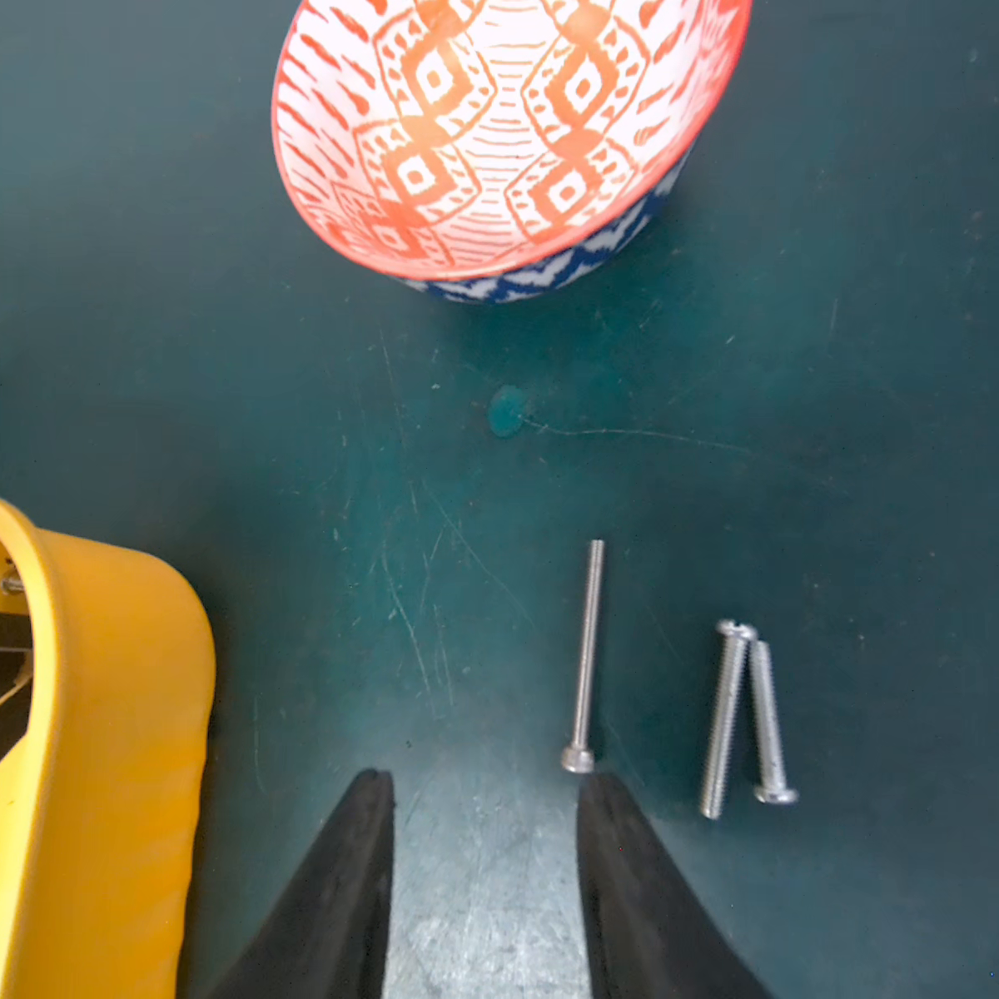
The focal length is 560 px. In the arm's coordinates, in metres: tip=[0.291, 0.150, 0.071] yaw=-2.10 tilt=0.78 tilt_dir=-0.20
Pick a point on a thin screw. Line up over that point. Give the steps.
Thin screw: at (574, 757)
Where the gripper would land: (539, 752)
Offset right in the image ≈ 0.010 m
Offset up in the image ≈ -0.001 m
Image right, in the arm's axes = (cos(yaw), sin(yaw)) = (cos(-2.10), sin(-2.10)) = (-0.505, -0.863)
Image up, in the arm's axes = (-sin(yaw), cos(yaw)) = (0.863, -0.505)
Move = offset right × image right + offset up × image up = 0.010 × (-0.505, -0.863) + (-0.001) × (0.863, -0.505) = (-0.006, -0.008) m
Target = tip + move = (0.291, 0.150) + (-0.006, -0.008) = (0.285, 0.142) m
Length of the move = √((-0.006)² + (-0.008)²) = 0.010 m
Already lined up (within 0.02 m)? 0.010 < 0.02, so yes
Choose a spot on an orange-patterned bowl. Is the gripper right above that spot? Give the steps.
Orange-patterned bowl: at (485, 133)
Where the gripper would land: (539, 752)
Offset right in the image ≈ -0.010 m
Offset up in the image ≈ 0.177 m
Image right, in the arm's axes = (cos(yaw), sin(yaw)) = (cos(-2.10), sin(-2.10)) = (-0.505, -0.863)
Image up, in the arm's axes = (-sin(yaw), cos(yaw)) = (0.863, -0.505)
Move = offset right × image right + offset up × image up = -0.010 × (-0.505, -0.863) + 0.177 × (0.863, -0.505) = (0.158, -0.081) m
Target = tip + move = (0.291, 0.150) + (0.158, -0.081) = (0.449, 0.069) m
Length of the move = √(0.158² + (-0.081)²) = 0.178 m
Lined up (within 0.02 m)? 0.178 ≥ 0.02, so no
